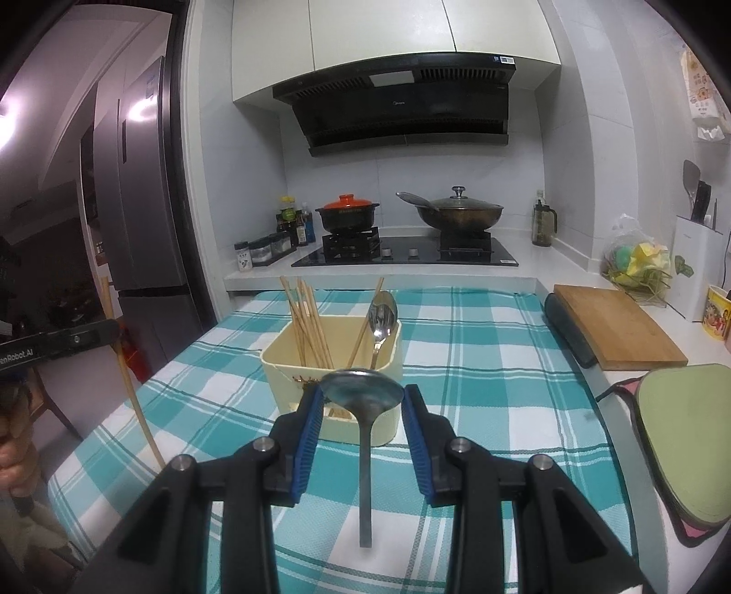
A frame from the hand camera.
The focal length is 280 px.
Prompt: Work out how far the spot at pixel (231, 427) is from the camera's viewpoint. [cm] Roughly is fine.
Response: 37 cm

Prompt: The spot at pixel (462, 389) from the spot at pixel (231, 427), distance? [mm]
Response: 361 mm

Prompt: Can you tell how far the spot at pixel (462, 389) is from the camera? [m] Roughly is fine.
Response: 0.40 m

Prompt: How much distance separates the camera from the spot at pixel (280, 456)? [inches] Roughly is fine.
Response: 3 in

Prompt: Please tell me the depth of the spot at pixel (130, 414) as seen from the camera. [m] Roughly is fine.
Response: 0.39 m

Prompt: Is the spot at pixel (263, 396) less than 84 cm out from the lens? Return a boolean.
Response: True

